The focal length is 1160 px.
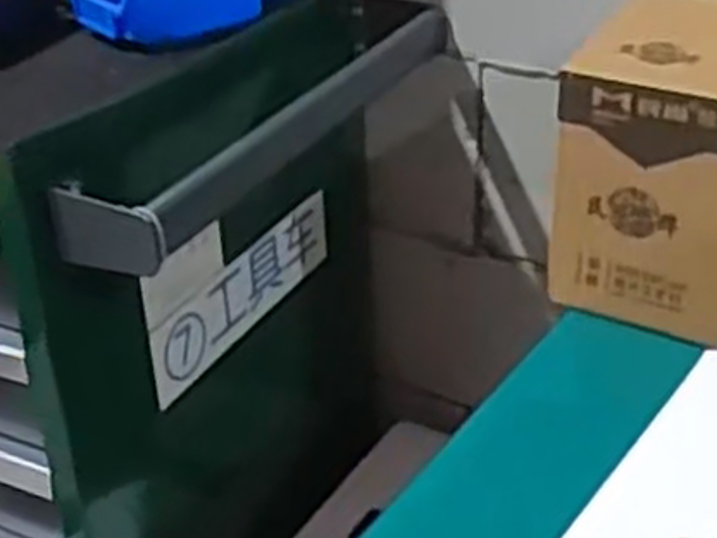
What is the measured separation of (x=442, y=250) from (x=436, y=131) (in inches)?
5.65

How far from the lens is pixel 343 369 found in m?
1.232

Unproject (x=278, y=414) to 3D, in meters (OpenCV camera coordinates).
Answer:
(-0.081, 0.147, 1.176)

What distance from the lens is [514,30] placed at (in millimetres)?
1028

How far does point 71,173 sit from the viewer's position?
757 mm

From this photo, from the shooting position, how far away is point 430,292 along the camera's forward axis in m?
1.229

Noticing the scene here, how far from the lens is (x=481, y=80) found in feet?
3.483

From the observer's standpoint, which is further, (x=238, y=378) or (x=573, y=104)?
(x=238, y=378)

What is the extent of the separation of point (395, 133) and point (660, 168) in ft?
1.496

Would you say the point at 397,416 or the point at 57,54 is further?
the point at 397,416

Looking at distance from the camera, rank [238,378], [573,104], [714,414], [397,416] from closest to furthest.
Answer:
[714,414]
[573,104]
[238,378]
[397,416]

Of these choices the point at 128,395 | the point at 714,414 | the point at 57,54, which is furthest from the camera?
the point at 128,395

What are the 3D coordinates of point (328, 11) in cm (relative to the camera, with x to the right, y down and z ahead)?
(-2.7, -22.7, 102.6)

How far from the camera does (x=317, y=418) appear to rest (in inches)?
47.91

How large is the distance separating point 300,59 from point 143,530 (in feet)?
1.481

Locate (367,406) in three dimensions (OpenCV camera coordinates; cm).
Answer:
(1.0, 14.8, 126.0)

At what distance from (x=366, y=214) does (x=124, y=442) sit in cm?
34.5

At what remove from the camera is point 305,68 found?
3.326ft

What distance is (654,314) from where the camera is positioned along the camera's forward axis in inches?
29.69

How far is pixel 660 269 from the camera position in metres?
0.740

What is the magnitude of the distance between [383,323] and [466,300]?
92 millimetres

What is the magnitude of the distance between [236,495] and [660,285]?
0.556 m
